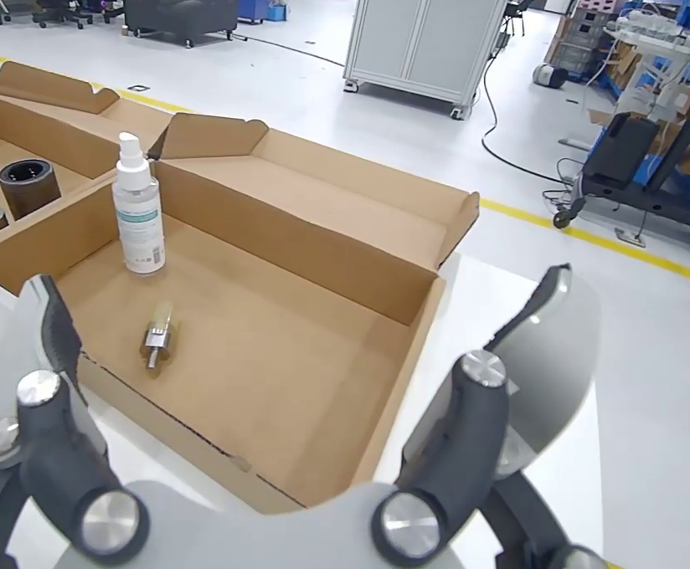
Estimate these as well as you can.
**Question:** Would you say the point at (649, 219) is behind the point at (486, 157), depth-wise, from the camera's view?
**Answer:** No.

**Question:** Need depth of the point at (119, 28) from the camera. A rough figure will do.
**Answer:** 12 ft.

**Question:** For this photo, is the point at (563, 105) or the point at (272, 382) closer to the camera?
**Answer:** The point at (272, 382).

